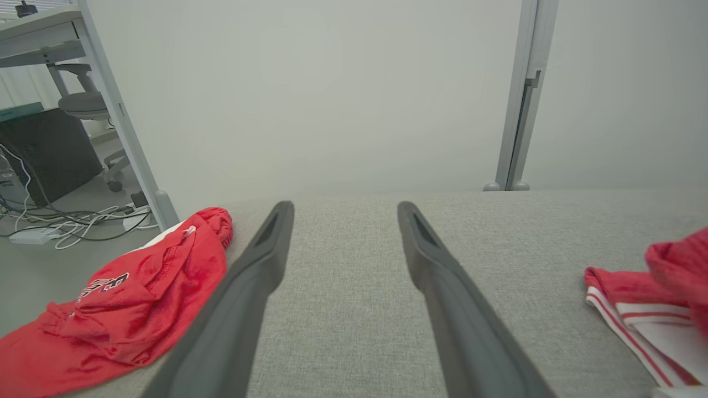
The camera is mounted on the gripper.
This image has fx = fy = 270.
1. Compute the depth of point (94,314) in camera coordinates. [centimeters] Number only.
20.4
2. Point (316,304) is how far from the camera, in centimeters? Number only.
24.3
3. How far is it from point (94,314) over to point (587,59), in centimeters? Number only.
85.6
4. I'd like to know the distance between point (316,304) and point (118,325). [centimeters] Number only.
15.3
